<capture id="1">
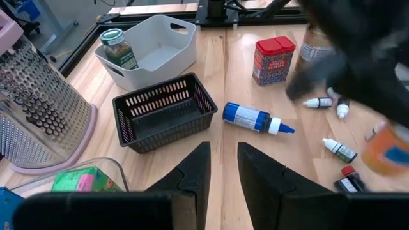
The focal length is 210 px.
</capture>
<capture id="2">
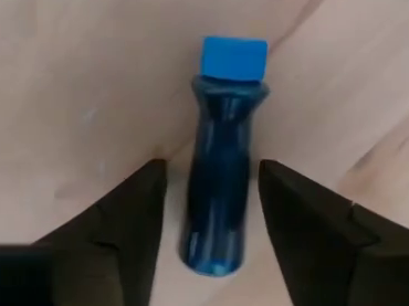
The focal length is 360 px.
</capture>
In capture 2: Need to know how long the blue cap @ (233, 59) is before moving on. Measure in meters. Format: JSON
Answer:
{"result_m": 0.014}
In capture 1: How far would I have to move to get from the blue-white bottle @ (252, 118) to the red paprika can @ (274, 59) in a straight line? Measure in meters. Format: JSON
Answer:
{"result_m": 0.133}
